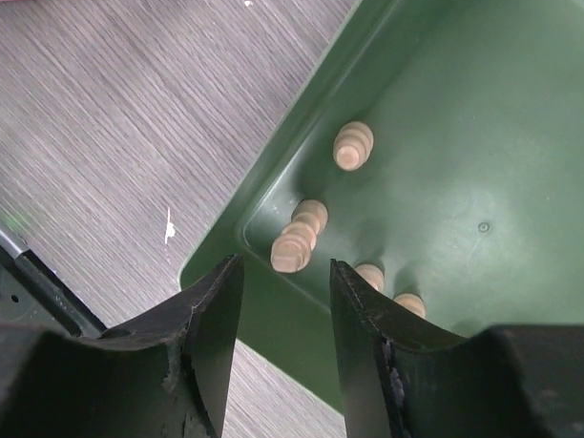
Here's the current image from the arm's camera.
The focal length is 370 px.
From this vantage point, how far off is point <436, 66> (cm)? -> Around 15.4 cm.
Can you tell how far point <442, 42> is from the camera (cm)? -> Around 15.0 cm.
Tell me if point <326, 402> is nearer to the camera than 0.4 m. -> Yes.
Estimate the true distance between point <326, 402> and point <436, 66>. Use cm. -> Around 14.8 cm.
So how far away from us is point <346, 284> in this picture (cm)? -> Around 11.0 cm.
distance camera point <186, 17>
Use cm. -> Around 17.3 cm.
